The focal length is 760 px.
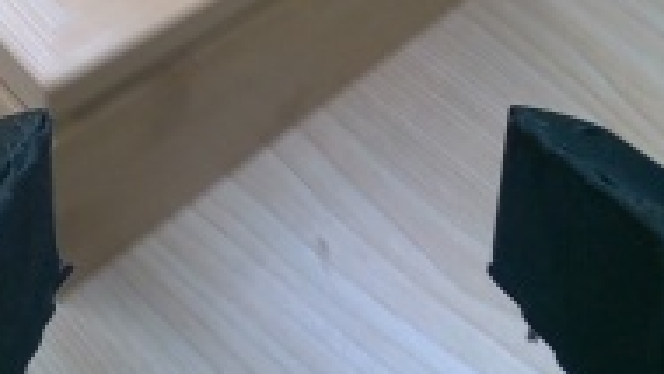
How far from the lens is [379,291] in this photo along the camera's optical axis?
220 millimetres

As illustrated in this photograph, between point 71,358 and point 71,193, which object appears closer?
point 71,193

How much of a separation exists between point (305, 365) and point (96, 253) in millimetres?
61

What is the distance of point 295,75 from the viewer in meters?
0.205

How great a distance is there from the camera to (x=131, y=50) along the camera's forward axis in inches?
5.13

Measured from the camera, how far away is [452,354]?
0.711ft

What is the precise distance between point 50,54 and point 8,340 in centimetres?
6.4

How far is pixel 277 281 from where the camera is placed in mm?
212

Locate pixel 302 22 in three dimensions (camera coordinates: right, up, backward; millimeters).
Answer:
(-7, 40, -182)

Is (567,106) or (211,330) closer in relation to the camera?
(211,330)

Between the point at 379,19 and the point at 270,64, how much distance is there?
2.01 inches

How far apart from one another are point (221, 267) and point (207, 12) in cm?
8.8

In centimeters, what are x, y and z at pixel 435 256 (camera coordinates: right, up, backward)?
(2.9, -2.0, -23.1)

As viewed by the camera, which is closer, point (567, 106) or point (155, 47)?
point (155, 47)

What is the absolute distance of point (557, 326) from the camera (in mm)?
92

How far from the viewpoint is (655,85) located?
293 millimetres

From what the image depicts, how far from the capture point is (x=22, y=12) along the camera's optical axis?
0.416ft

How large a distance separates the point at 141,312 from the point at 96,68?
3.48 inches

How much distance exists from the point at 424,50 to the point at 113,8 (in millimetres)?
157

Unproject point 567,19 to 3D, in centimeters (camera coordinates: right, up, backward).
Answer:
(8.8, 6.4, -30.0)

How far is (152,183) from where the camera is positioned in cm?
18.3

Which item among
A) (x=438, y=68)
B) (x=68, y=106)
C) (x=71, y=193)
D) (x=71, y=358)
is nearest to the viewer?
(x=68, y=106)

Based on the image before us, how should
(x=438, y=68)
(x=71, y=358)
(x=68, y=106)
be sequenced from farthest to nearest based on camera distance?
1. (x=438, y=68)
2. (x=71, y=358)
3. (x=68, y=106)
